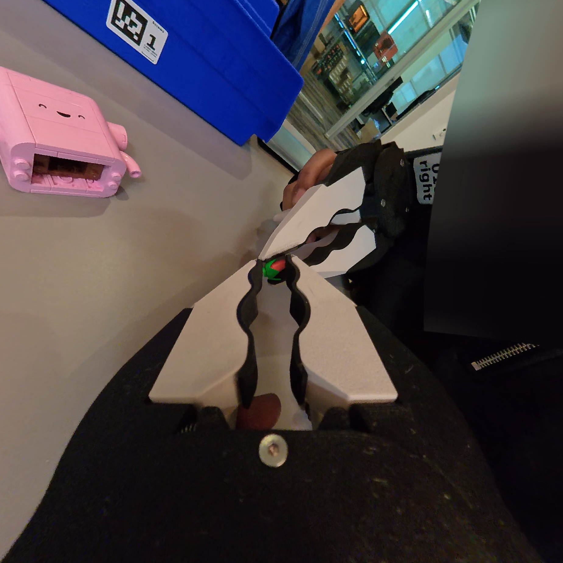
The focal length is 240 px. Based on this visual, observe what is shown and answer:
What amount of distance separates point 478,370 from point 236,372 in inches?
9.60

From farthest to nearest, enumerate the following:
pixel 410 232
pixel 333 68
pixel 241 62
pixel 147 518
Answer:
1. pixel 333 68
2. pixel 410 232
3. pixel 241 62
4. pixel 147 518

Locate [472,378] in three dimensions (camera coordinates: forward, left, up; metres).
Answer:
(0.220, -0.170, -0.087)

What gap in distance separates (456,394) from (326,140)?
401.8cm

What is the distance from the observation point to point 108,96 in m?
0.196

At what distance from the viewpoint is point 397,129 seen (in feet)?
8.575

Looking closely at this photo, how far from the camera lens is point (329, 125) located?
13.489 ft

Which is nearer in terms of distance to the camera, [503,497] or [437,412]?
[437,412]

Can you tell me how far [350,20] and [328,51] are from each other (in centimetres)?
54.9

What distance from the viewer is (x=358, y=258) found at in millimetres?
192

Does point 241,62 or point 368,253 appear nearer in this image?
point 368,253

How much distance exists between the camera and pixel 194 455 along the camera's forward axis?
0.160ft

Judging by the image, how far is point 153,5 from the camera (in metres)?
0.195

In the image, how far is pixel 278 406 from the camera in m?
0.181

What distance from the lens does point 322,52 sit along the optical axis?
4.473m

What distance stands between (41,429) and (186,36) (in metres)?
0.297

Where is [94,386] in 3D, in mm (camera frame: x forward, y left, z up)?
(115, 89, -50)

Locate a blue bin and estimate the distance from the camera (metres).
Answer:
[191,55], 0.225 metres
